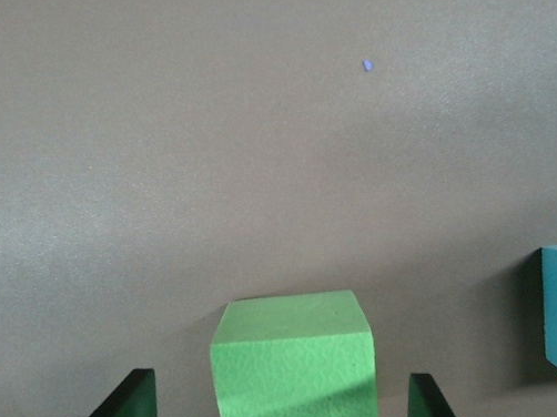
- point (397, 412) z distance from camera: 21.1 centimeters
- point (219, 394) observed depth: 15.2 centimeters
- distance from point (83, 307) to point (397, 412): 16.7 centimeters
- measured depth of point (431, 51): 19.8 centimeters
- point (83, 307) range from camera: 21.7 centimeters
